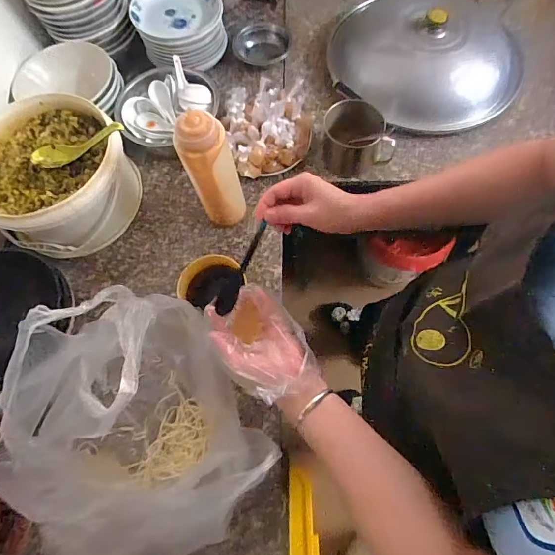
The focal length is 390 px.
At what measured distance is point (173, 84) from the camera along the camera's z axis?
2.385 feet

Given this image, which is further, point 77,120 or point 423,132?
point 423,132

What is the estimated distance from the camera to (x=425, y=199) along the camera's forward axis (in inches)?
16.72

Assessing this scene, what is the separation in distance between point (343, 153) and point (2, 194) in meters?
0.57

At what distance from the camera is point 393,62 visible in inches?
28.20

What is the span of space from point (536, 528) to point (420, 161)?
0.63 meters

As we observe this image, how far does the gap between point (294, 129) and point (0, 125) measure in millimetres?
490

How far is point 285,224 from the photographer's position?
454 mm

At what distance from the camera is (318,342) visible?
1395 millimetres

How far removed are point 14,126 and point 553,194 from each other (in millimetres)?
781

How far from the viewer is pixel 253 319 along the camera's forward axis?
489 mm

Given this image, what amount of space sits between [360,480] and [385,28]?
77.1cm

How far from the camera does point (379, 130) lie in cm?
69.0

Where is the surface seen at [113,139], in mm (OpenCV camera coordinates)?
(-252, -214, 598)

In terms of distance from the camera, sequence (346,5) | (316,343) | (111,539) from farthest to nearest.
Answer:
(316,343) → (346,5) → (111,539)

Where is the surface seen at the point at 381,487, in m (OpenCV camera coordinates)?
(0.096, 0.189, 0.376)

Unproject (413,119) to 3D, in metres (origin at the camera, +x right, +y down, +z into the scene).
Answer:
(0.269, -0.315, 0.747)

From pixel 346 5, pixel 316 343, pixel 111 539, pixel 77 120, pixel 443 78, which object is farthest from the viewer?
pixel 316 343

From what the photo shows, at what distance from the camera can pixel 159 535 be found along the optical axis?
45.3cm

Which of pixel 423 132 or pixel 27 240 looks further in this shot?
pixel 423 132

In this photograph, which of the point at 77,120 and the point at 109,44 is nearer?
the point at 77,120

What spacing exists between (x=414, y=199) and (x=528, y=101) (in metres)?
0.56

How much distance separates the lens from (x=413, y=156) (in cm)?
73.2
